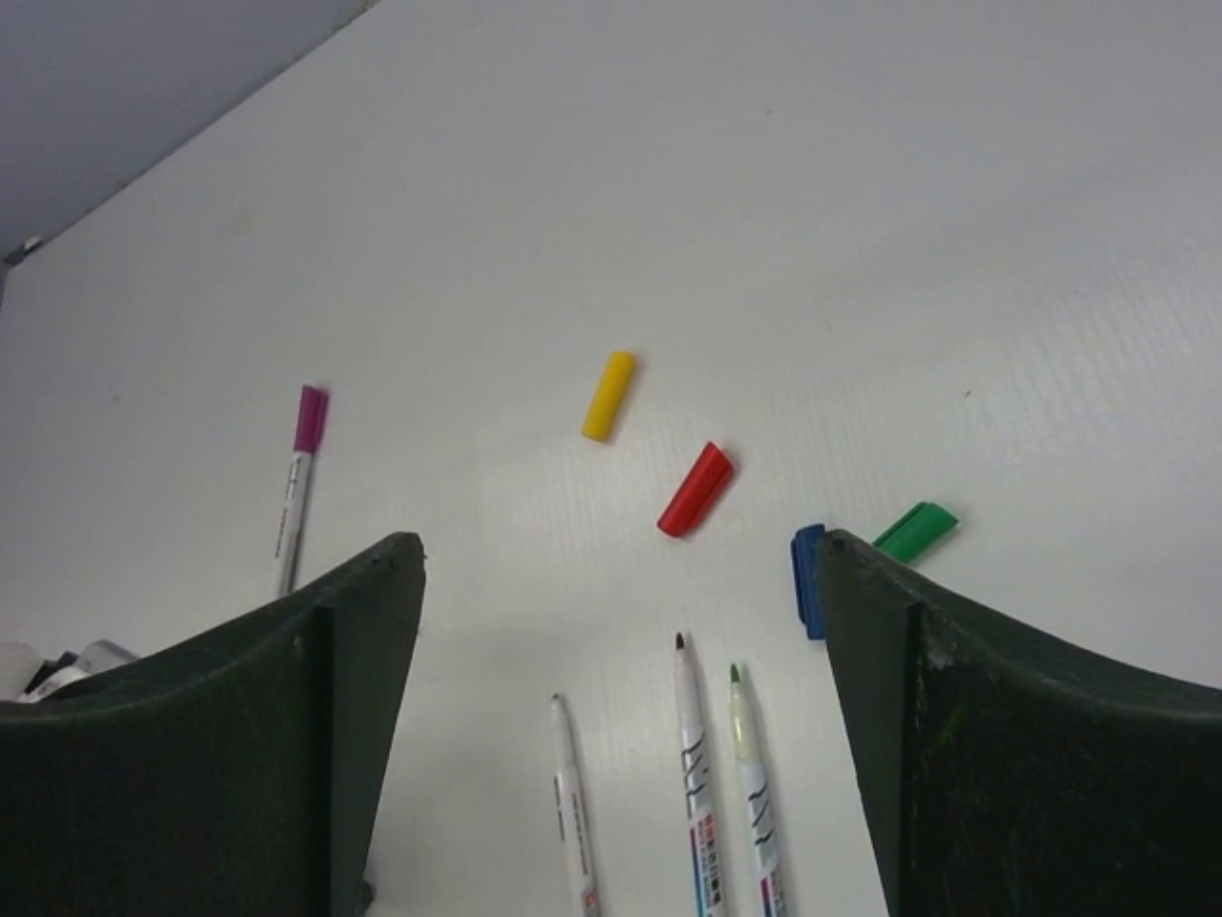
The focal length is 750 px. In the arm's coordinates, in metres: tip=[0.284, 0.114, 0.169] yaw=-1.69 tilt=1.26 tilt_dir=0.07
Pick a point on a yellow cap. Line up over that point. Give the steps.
Yellow cap: at (600, 419)
Going straight down, the gripper lands at: (835, 623)
Error right in the image ≈ -0.095 m
Error up in the image ≈ 0.095 m
Image right, in the arm's axes = (cos(yaw), sin(yaw)) = (cos(-1.69), sin(-1.69)) = (-0.119, -0.993)
Image up, in the arm's axes = (-sin(yaw), cos(yaw)) = (0.993, -0.119)
Move = error right * image right + error up * image up = -0.095 * (-0.119, -0.993) + 0.095 * (0.993, -0.119) = (0.106, 0.083) m
New position = tip + move = (0.284, 0.114) + (0.106, 0.083) = (0.390, 0.197) m
Distance to move = sqrt(0.106^2 + 0.083^2) = 0.135 m
Lined up to begin with (within 0.02 m)? 0.135 >= 0.02, so no
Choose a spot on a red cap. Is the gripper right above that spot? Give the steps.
Red cap: at (711, 472)
Going straight down, the gripper lands at: (835, 623)
Error right in the image ≈ -0.043 m
Error up in the image ≈ 0.061 m
Image right, in the arm's axes = (cos(yaw), sin(yaw)) = (cos(-1.69), sin(-1.69)) = (-0.119, -0.993)
Image up, in the arm's axes = (-sin(yaw), cos(yaw)) = (0.993, -0.119)
Move = error right * image right + error up * image up = -0.043 * (-0.119, -0.993) + 0.061 * (0.993, -0.119) = (0.066, 0.035) m
New position = tip + move = (0.284, 0.114) + (0.066, 0.035) = (0.350, 0.149) m
Distance to move = sqrt(0.066^2 + 0.035^2) = 0.075 m
Lined up (within 0.02 m)? 0.075 >= 0.02, so no
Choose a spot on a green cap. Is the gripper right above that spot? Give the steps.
Green cap: at (927, 520)
Going straight down, the gripper lands at: (835, 623)
Error right in the image ≈ 0.037 m
Error up in the image ≈ 0.032 m
Image right, in the arm's axes = (cos(yaw), sin(yaw)) = (cos(-1.69), sin(-1.69)) = (-0.119, -0.993)
Image up, in the arm's axes = (-sin(yaw), cos(yaw)) = (0.993, -0.119)
Move = error right * image right + error up * image up = 0.037 * (-0.119, -0.993) + 0.032 * (0.993, -0.119) = (0.027, -0.041) m
New position = tip + move = (0.284, 0.114) + (0.027, -0.041) = (0.311, 0.073) m
Distance to move = sqrt(0.027^2 + (-0.041)^2) = 0.049 m
Lined up (within 0.02 m)? 0.049 >= 0.02, so no
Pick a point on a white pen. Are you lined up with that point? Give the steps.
White pen: at (569, 801)
Going straight down, the gripper lands at: (835, 623)
Error right in the image ≈ -0.114 m
Error up in the image ≈ -0.066 m
Image right, in the arm's axes = (cos(yaw), sin(yaw)) = (cos(-1.69), sin(-1.69)) = (-0.119, -0.993)
Image up, in the arm's axes = (-sin(yaw), cos(yaw)) = (0.993, -0.119)
Move = error right * image right + error up * image up = -0.114 * (-0.119, -0.993) + (-0.066) * (0.993, -0.119) = (-0.052, 0.121) m
New position = tip + move = (0.284, 0.114) + (-0.052, 0.121) = (0.232, 0.235) m
Distance to move = sqrt((-0.052)^2 + 0.121^2) = 0.132 m
Lined up (within 0.02 m)? 0.132 >= 0.02, so no
